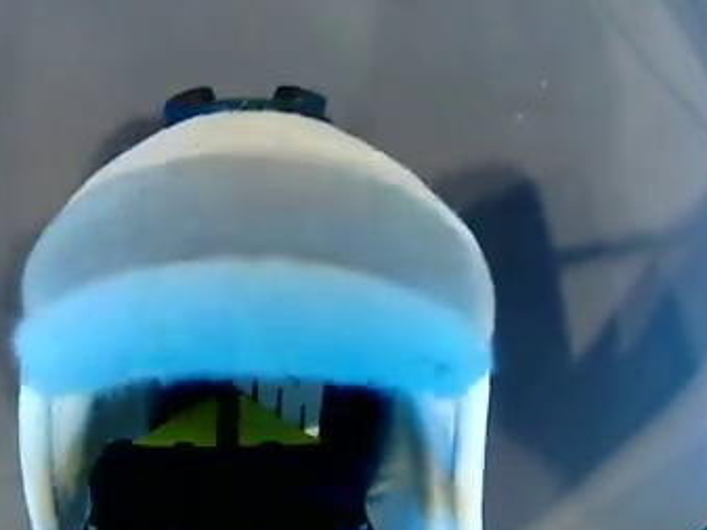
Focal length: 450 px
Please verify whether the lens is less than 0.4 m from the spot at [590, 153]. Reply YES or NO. YES
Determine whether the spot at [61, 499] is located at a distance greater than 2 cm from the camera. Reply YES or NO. YES
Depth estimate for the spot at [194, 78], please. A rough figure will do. Maybe 0.13 m.
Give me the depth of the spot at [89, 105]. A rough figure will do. It's roughly 0.12 m from the lens.
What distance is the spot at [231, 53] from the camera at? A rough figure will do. 0.13 m, roughly.
